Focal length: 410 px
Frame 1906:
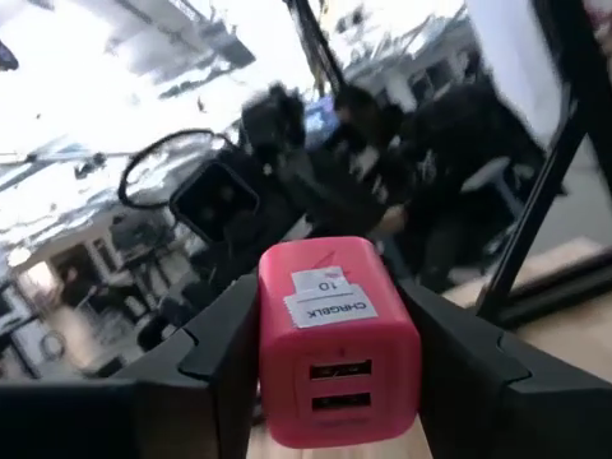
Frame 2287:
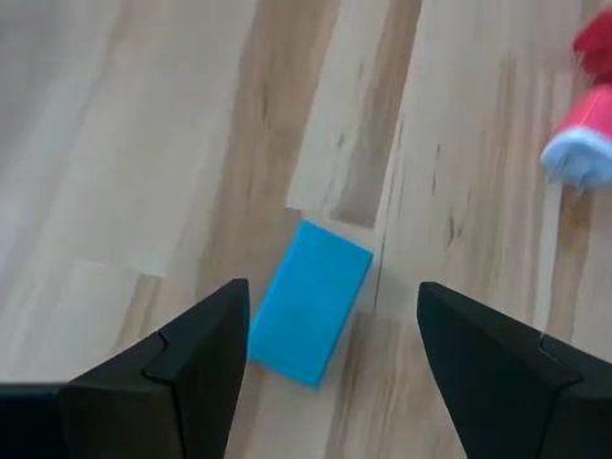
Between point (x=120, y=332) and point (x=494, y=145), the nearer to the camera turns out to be point (x=120, y=332).
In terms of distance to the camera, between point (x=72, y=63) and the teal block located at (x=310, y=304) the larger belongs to point (x=72, y=63).
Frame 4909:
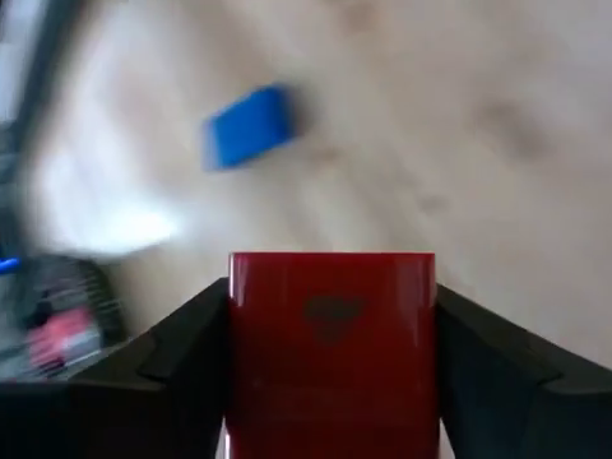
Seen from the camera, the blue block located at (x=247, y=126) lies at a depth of 247 millimetres.
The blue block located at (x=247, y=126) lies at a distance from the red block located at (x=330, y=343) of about 190 millimetres.
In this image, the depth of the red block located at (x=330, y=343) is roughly 81 millimetres.
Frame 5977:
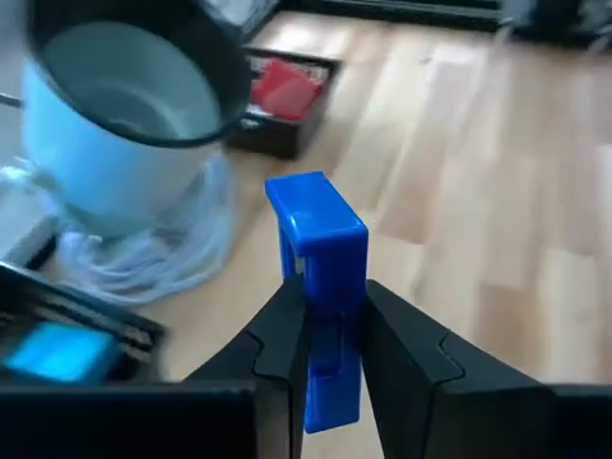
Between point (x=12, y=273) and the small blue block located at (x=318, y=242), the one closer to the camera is the small blue block located at (x=318, y=242).
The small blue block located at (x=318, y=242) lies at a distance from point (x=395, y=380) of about 30 millimetres.
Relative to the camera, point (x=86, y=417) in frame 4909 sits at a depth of 39 millimetres.
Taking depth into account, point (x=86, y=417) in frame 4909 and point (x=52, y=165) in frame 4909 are 516 millimetres apart.
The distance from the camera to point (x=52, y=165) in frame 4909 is 468 millimetres.
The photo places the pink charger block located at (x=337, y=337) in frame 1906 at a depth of 77 millimetres.
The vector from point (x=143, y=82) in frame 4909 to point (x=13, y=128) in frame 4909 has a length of 279 millimetres.
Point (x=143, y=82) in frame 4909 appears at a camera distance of 343 millimetres.
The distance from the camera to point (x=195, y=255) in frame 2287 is 187 millimetres.
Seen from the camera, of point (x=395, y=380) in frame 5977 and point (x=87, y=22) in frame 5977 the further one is point (x=87, y=22) in frame 5977.
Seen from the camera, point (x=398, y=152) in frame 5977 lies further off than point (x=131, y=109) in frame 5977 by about 111 millimetres.
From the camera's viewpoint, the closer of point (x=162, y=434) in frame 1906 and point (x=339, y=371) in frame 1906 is point (x=162, y=434) in frame 1906.
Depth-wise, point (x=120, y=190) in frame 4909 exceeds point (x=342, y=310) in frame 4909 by 292 millimetres.
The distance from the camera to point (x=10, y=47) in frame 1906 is 3837 millimetres.
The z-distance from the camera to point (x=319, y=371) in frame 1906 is 79 millimetres.
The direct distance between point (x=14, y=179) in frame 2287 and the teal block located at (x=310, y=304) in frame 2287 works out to 151 millimetres.
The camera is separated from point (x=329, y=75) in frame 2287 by 215 millimetres.
